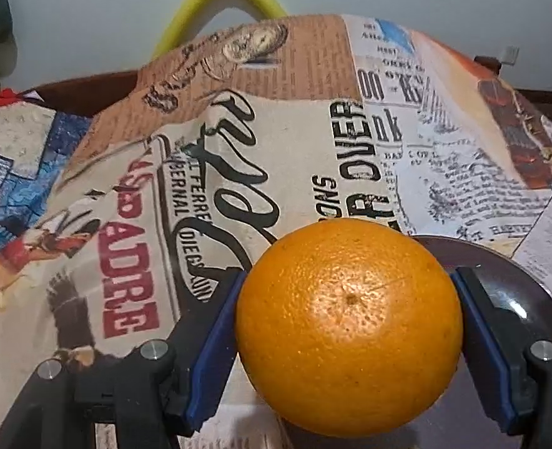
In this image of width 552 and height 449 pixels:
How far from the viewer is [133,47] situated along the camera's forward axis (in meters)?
1.258

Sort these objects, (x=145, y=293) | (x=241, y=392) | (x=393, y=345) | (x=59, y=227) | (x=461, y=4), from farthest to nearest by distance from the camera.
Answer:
1. (x=461, y=4)
2. (x=59, y=227)
3. (x=145, y=293)
4. (x=241, y=392)
5. (x=393, y=345)

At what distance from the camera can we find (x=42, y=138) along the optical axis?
0.686 metres

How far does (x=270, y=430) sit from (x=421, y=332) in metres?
0.143

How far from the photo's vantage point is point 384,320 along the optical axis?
0.085 m

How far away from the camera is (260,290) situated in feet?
0.315

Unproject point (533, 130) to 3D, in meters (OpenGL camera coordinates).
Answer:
(0.356, 0.126, -0.437)

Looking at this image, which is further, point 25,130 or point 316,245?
point 25,130

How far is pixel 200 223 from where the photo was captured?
308mm

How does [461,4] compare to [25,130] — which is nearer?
[25,130]

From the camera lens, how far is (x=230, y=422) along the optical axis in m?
0.192

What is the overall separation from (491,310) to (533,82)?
202.4 cm

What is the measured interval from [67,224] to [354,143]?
0.292m

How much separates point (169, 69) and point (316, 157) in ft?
1.120

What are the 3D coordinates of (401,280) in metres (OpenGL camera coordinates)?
(0.030, -0.014, -0.090)

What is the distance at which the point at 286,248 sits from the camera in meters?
0.101

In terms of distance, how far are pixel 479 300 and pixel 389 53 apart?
1.645 feet

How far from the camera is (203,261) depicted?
28.1 centimetres

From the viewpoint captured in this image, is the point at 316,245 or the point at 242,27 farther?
the point at 242,27

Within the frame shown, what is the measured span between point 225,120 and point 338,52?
0.209 metres

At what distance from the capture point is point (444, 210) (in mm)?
320

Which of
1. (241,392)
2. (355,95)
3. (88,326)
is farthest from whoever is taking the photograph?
(355,95)

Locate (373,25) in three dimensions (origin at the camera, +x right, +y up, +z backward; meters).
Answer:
(0.149, 0.319, -0.544)
